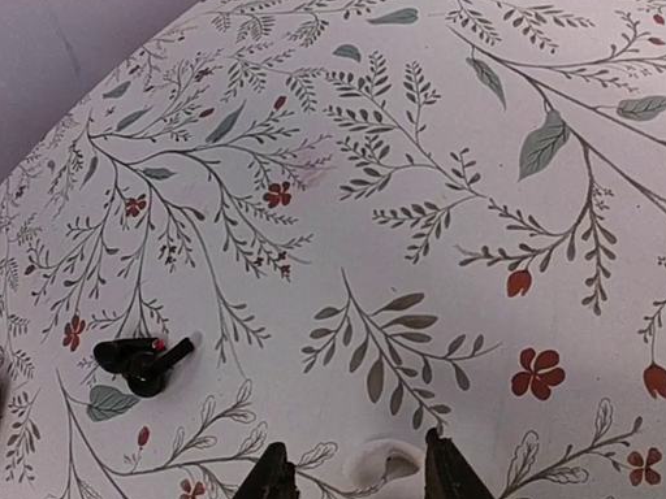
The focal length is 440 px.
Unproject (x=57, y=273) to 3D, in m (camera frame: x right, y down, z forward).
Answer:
(-0.160, 0.015, 0.224)

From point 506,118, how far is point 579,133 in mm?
32

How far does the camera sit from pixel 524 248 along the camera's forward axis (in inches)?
5.60

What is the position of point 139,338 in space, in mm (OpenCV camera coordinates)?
(-82, 38, 174)

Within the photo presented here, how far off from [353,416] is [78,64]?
432 millimetres

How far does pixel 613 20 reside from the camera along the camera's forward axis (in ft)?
0.59

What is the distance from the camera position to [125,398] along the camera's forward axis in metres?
0.17

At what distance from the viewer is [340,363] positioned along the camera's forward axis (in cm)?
14.5

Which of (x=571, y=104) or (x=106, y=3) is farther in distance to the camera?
(x=106, y=3)

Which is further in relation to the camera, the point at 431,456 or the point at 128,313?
the point at 128,313

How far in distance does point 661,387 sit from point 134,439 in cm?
18.9

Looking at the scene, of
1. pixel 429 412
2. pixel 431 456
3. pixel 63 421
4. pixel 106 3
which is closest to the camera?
pixel 431 456

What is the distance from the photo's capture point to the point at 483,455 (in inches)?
4.53

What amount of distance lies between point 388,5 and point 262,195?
15.1cm

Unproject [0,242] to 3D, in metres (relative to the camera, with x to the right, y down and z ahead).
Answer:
(-0.252, -0.003, 0.272)

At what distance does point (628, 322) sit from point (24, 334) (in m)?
0.29

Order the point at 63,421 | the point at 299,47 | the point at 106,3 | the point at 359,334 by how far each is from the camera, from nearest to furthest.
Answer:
the point at 359,334 → the point at 63,421 → the point at 299,47 → the point at 106,3

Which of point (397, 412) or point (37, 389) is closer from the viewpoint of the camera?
point (397, 412)

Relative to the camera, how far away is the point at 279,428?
14.1cm

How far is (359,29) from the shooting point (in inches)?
9.46

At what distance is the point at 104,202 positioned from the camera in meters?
0.24

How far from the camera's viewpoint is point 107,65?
1.304 ft

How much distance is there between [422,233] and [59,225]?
226mm
